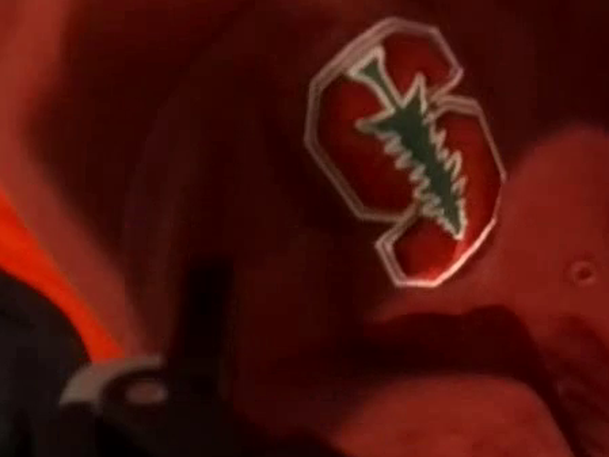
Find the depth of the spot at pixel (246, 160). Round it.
Maybe 17 cm.

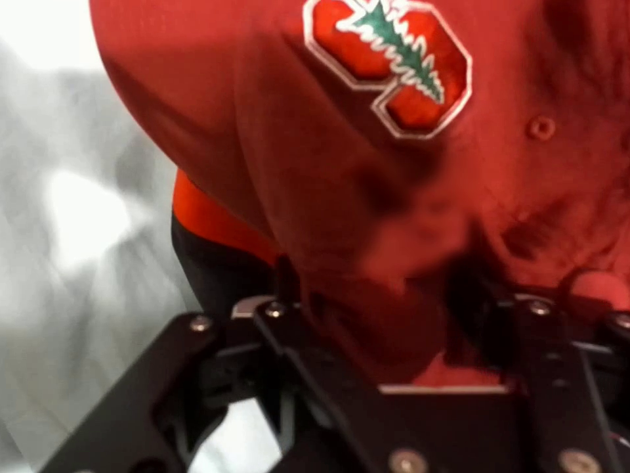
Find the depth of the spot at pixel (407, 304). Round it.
Maybe 14 cm.

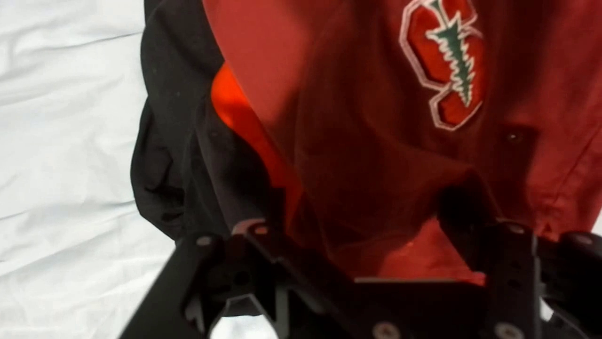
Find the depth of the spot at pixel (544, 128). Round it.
Maybe 14 cm.

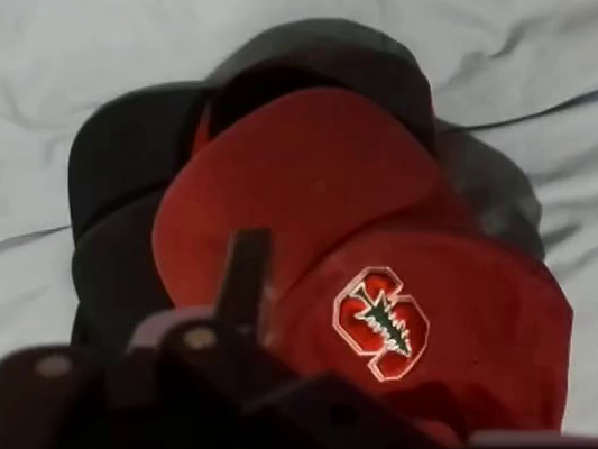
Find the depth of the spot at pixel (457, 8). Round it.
Maybe 43 cm.

